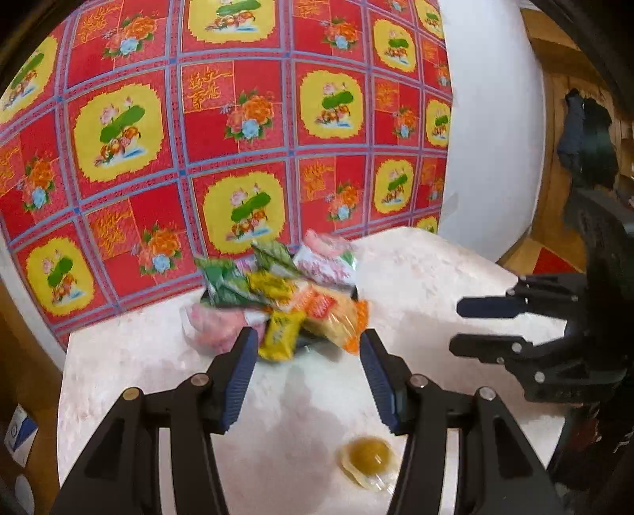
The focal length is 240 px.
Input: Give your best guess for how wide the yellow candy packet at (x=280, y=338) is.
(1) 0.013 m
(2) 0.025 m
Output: 2
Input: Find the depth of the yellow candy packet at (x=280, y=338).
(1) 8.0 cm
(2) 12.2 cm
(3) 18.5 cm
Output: 3
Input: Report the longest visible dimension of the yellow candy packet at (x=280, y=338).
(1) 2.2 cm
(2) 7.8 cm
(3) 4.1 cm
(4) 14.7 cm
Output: 3
